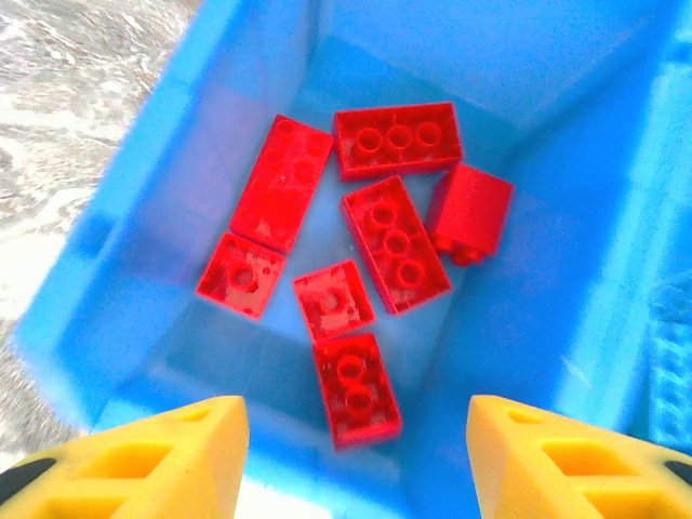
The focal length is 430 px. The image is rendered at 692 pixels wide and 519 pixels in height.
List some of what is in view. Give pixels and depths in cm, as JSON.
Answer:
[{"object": "three-part blue bin", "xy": [562, 87], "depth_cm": 20.7}]

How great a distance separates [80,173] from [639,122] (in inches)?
9.84

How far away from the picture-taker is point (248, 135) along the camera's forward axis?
0.601 feet

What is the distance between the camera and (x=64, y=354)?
0.11m

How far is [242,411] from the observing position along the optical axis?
9.0 cm

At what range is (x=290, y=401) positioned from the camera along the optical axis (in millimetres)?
216

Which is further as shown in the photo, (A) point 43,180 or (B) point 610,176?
(A) point 43,180

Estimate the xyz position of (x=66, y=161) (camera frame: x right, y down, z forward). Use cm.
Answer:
(-14.8, -5.1, 21.9)

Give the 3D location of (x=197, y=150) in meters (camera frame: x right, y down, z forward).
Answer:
(-0.051, -0.036, 0.139)

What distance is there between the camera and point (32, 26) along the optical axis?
225 mm

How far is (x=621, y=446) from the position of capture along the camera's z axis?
2.63 inches

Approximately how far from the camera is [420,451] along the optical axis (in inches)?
7.65

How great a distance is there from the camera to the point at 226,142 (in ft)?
0.53

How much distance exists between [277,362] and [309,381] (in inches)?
0.76

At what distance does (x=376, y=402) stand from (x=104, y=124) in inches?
7.91

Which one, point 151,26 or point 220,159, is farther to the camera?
point 151,26

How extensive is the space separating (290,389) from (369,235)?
89 mm

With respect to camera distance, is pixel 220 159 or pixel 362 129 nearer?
pixel 220 159
